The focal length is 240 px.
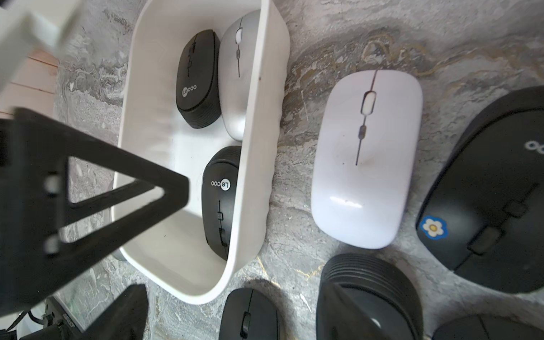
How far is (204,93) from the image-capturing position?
0.22m

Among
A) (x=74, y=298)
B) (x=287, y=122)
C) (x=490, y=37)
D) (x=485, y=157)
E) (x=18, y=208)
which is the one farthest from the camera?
(x=74, y=298)

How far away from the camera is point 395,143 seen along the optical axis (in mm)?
157

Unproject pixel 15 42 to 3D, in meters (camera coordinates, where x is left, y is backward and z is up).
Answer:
(0.114, -0.088, 0.053)

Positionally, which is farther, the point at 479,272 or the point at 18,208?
the point at 479,272

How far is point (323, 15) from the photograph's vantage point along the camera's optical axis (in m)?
0.20

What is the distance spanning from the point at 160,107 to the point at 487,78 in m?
0.27

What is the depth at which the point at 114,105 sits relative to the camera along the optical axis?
0.35 m

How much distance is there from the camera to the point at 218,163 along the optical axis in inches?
8.29

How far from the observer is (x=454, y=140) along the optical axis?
16.6 centimetres

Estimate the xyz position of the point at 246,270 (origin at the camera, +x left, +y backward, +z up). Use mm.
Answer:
(26, -230, -88)

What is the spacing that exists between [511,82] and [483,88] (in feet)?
0.04

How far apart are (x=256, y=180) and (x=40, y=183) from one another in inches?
4.91

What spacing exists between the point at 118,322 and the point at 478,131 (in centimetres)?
17.8

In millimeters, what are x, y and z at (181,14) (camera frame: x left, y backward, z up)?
(90, -222, 144)

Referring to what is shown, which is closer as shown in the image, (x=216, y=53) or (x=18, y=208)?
(x=18, y=208)

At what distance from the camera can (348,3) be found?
0.20 m

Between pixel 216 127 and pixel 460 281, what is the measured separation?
0.707 feet

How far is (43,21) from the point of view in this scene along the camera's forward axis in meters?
0.09

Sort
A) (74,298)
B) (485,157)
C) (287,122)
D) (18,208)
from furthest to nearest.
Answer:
(74,298) → (287,122) → (485,157) → (18,208)

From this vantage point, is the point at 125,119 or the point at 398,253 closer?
the point at 398,253

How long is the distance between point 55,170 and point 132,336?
6.0 cm

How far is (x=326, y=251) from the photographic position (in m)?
0.20
